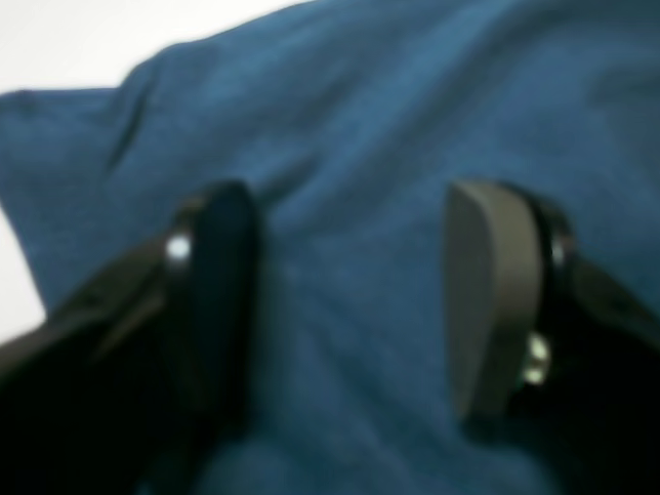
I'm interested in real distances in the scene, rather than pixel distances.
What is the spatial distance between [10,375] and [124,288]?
0.074ft

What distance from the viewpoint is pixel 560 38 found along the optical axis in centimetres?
14.0

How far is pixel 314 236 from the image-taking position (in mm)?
123

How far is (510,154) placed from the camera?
0.419 feet

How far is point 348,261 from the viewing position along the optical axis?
12.1 cm

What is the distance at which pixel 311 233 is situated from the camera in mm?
123

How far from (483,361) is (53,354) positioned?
0.199ft

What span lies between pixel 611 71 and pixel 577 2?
2.0cm

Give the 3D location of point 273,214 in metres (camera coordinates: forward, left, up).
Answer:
(0.124, 0.012, 0.007)

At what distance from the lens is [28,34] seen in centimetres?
14.3

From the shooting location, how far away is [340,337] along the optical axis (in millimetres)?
117

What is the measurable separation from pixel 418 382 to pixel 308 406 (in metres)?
0.02

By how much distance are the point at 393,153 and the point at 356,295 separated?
3.3 cm

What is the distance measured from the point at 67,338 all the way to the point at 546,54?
4.97 inches

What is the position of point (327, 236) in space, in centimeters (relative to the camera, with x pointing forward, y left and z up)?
(12.3, 0.0, 0.2)

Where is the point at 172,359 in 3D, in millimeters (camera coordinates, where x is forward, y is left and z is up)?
(91, 25, -18)

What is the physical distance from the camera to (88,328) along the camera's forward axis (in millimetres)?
75

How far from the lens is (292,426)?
0.369 ft
